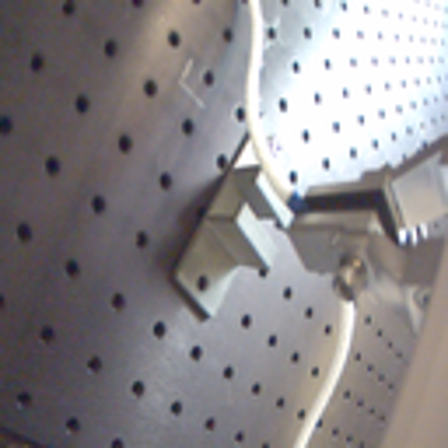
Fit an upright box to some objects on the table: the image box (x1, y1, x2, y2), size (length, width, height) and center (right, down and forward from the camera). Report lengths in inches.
1. gray metal bracket: [175, 144, 294, 318]; [2.6, 1.3, 1.1]; [0.3, 0.2, 7.3] in

